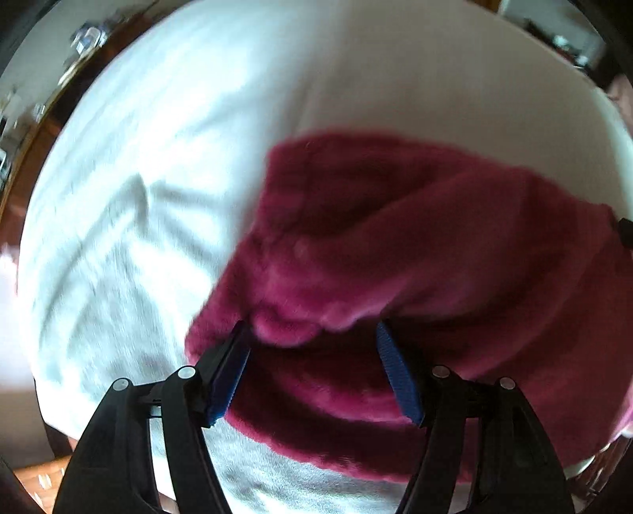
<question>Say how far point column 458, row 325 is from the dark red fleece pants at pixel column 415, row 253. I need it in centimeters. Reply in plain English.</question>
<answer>From point column 458, row 325 to the dark red fleece pants at pixel column 415, row 253 it is 4.8 centimeters.</answer>
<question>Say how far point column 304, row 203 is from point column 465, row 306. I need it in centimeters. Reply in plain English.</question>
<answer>From point column 304, row 203 to point column 465, row 306 it is 9.8 centimeters.</answer>
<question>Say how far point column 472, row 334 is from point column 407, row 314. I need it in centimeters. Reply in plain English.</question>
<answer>From point column 472, row 334 to point column 407, row 314 it is 3.9 centimeters.</answer>
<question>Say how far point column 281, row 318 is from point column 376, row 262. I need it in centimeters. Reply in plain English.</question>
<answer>From point column 281, row 318 to point column 376, row 262 it is 5.1 centimeters.</answer>
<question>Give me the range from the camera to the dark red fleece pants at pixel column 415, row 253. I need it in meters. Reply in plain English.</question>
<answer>The depth of the dark red fleece pants at pixel column 415, row 253 is 0.105 meters.</answer>
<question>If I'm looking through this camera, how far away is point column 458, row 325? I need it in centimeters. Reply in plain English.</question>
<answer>Relative to the camera, point column 458, row 325 sits at a depth of 11.0 centimeters.</answer>
